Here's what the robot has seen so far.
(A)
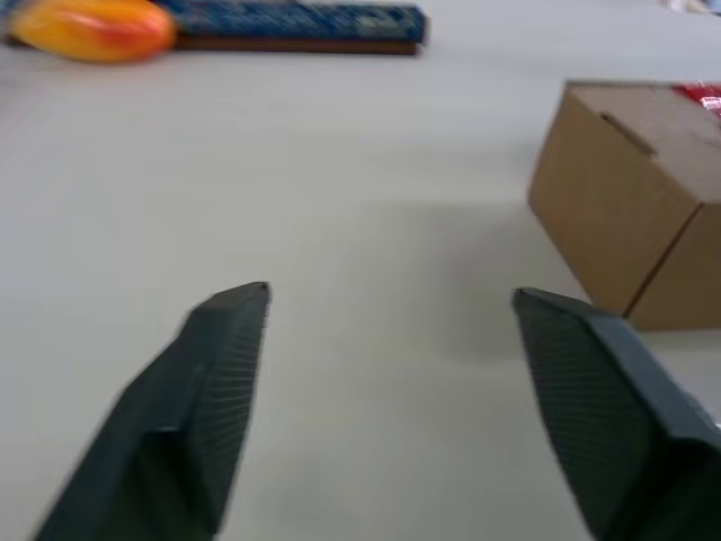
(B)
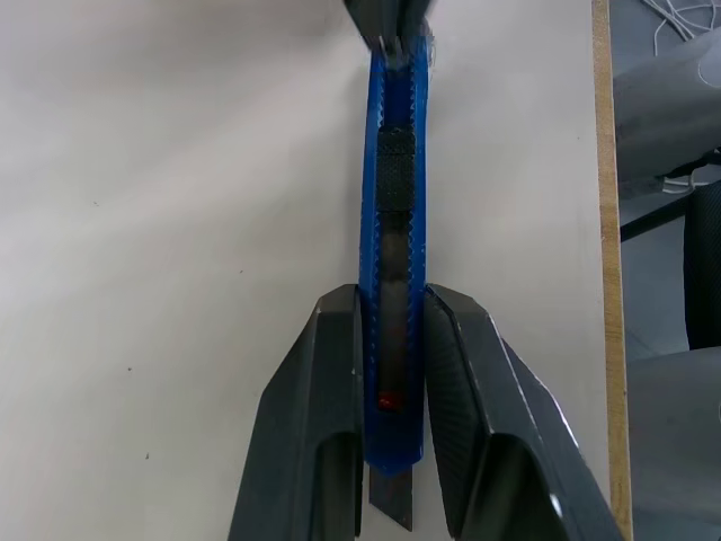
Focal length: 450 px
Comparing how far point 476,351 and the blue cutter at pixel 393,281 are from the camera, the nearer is point 476,351.
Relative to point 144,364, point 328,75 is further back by 25mm.
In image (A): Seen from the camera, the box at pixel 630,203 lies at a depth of 160mm.
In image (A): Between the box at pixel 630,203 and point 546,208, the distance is 61mm.
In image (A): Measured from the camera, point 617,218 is 168mm away.
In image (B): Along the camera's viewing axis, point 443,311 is 81mm out.
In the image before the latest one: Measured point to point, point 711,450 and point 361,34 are 438mm apart.
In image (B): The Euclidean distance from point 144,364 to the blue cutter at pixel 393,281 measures 62mm.
